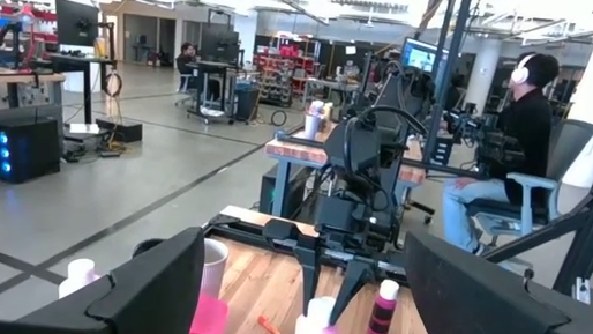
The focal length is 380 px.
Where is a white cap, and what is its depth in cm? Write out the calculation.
Location: (321, 305)
Endpoints: (316, 326), (323, 297)
Apparent size = √((323 − 316)² + (326 − 297)²) = 30 px
Real size ≈ 3.3 cm
Distance = focal length × real size / apparent size = 380 × 3.3 / 30 = 41.8 cm
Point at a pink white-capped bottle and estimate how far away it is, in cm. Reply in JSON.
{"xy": [75, 279], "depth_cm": 42.6}
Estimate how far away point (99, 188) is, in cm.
335.6
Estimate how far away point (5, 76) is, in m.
2.915
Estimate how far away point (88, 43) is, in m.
3.631
